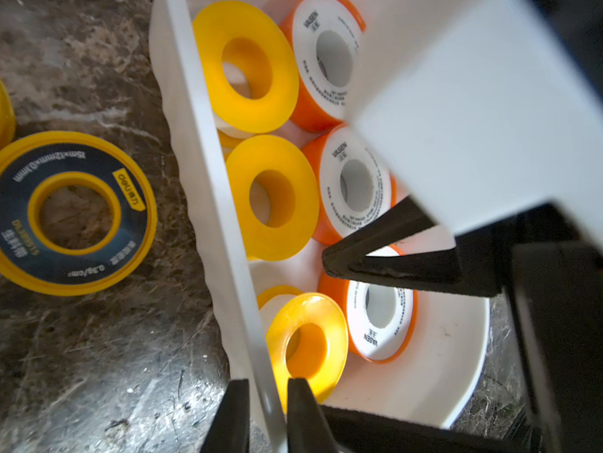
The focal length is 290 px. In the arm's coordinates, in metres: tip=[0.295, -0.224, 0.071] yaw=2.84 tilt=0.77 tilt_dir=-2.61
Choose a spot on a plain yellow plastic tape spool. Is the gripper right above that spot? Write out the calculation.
Plain yellow plastic tape spool: pixel (240, 38)
Going straight down, the gripper lands at: (267, 391)
Offset right in the picture ≈ 0.007 m (measured in the arm's xy plane; from this camera angle, the point appears left of the landing spot)
Offset up in the picture ≈ 0.137 m
Picture right, in the arm's axes = (cos(yaw), sin(yaw)) = (cos(2.84), sin(2.84)) = (-0.955, 0.297)
Picture up, in the arm's axes = (-sin(yaw), cos(yaw)) = (-0.297, -0.955)
Move = offset right · picture right + offset up · picture up = 0.007 · (-0.955, 0.297) + 0.137 · (-0.297, -0.955) = (-0.047, -0.129) m
Goal = tip + move = (0.295, -0.224) + (-0.047, -0.129) = (0.248, -0.353) m
Distance to move = √((-0.047)² + (-0.129)²) = 0.137 m
Lined up (within 0.02 m)? 0.137 ≥ 0.02, so no
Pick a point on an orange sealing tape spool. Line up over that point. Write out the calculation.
Orange sealing tape spool: pixel (323, 27)
Going straight down, the gripper lands at: (267, 391)
Offset right in the picture ≈ 0.060 m
Offset up in the picture ≈ 0.163 m
Picture right, in the arm's axes = (cos(yaw), sin(yaw)) = (cos(2.84), sin(2.84)) = (-0.955, 0.297)
Picture up, in the arm's axes = (-sin(yaw), cos(yaw)) = (-0.297, -0.955)
Move = offset right · picture right + offset up · picture up = 0.060 · (-0.955, 0.297) + 0.163 · (-0.297, -0.955) = (-0.106, -0.138) m
Goal = tip + move = (0.295, -0.224) + (-0.106, -0.138) = (0.189, -0.362) m
Distance to move = √((-0.106)² + (-0.138)²) = 0.174 m
Lined up to begin with (within 0.02 m)? 0.174 ≥ 0.02, so no
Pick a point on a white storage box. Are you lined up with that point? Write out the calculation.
White storage box: pixel (420, 389)
Going straight down, the gripper lands at: (267, 391)
Offset right in the picture ≈ 0.114 m
Offset up in the picture ≈ -0.032 m
Picture right, in the arm's axes = (cos(yaw), sin(yaw)) = (cos(2.84), sin(2.84)) = (-0.955, 0.297)
Picture up, in the arm's axes = (-sin(yaw), cos(yaw)) = (-0.297, -0.955)
Move = offset right · picture right + offset up · picture up = 0.114 · (-0.955, 0.297) + (-0.032) · (-0.297, -0.955) = (-0.099, 0.064) m
Goal = tip + move = (0.295, -0.224) + (-0.099, 0.064) = (0.196, -0.160) m
Distance to move = √((-0.099)² + 0.064²) = 0.118 m
Lined up (within 0.02 m)? 0.118 ≥ 0.02, so no
